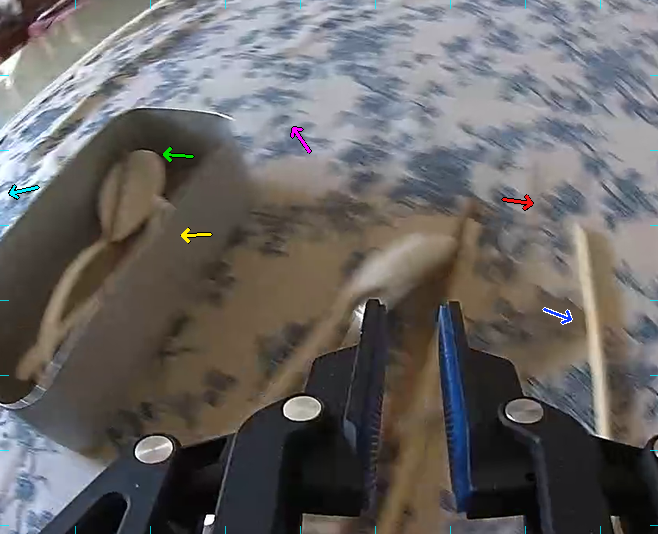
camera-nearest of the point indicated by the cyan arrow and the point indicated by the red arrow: the point indicated by the red arrow
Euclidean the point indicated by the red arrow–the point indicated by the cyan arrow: 0.459 m
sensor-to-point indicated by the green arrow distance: 0.329 m
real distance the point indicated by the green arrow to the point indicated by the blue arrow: 0.284 m
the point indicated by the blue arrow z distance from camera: 0.207 m
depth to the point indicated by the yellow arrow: 0.248 m
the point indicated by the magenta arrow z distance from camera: 0.350 m
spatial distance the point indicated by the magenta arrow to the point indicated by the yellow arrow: 0.144 m
